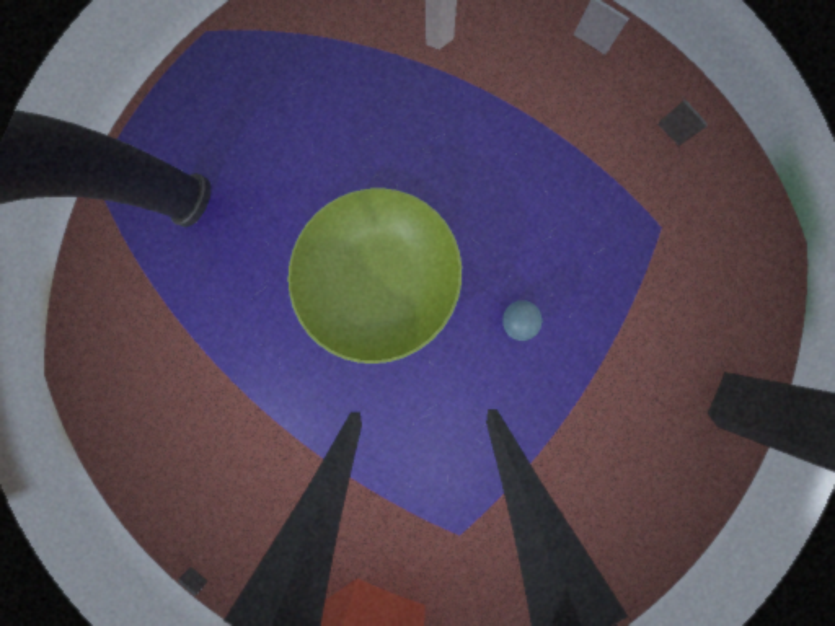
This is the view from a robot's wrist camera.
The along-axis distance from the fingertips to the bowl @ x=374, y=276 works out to 193mm.
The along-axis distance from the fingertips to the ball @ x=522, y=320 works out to 139mm.
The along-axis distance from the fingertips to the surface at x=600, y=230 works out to 210mm.
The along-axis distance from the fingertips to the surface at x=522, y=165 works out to 235mm.
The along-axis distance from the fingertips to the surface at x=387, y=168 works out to 235mm.
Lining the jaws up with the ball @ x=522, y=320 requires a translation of 102mm to the right and 13mm up.
